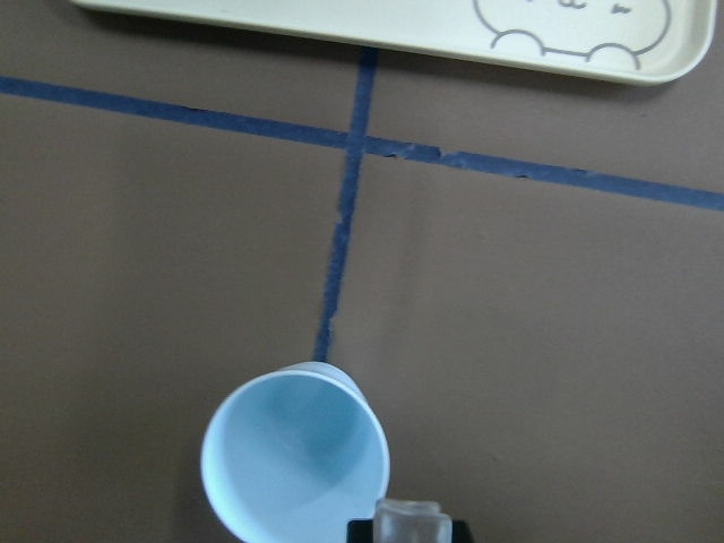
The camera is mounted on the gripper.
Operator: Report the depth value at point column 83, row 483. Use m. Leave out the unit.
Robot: 0.298
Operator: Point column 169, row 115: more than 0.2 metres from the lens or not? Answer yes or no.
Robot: yes
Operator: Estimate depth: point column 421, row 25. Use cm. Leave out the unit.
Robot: 29.7
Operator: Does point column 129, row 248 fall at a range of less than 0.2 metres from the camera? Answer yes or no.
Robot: no
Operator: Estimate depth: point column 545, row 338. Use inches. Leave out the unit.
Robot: 11.7
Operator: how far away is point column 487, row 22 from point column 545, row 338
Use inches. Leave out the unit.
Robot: 7.2
